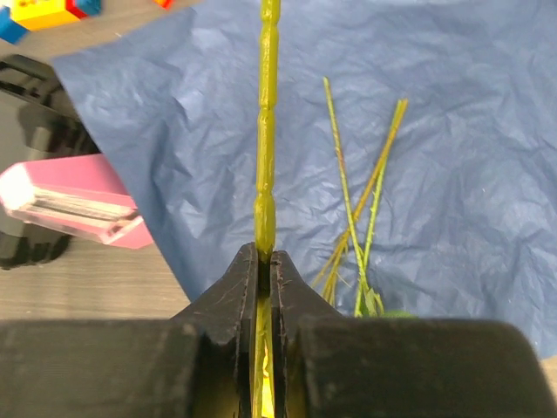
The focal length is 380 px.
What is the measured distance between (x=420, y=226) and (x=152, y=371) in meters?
0.42

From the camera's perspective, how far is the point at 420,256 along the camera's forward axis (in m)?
0.41

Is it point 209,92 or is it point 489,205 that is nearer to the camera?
point 489,205

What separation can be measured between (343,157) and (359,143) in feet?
0.08

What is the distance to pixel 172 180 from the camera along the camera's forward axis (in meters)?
0.44

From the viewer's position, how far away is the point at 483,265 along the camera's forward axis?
39.2cm

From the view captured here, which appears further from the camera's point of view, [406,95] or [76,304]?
[76,304]

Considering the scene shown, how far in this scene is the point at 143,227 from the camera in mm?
462

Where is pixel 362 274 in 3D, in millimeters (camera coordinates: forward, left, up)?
(423, -93, -73)

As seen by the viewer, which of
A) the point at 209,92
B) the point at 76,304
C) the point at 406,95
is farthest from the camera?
the point at 76,304

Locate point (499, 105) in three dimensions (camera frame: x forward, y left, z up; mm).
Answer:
(405, -237, 111)

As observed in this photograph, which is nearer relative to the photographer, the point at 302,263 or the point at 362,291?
the point at 362,291

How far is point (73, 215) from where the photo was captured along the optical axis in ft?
1.28

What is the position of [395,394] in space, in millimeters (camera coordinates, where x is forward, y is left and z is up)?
(30, -9, -15)

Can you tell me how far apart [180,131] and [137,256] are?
0.19 m

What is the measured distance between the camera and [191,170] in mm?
454

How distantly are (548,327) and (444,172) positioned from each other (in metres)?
0.18

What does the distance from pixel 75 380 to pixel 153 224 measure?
397mm

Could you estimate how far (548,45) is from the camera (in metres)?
0.39

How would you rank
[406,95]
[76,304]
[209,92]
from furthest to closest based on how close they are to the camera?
[76,304]
[209,92]
[406,95]

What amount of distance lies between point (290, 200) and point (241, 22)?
23.1 cm

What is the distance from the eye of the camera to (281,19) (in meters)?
0.47

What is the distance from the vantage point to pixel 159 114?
17.45 inches
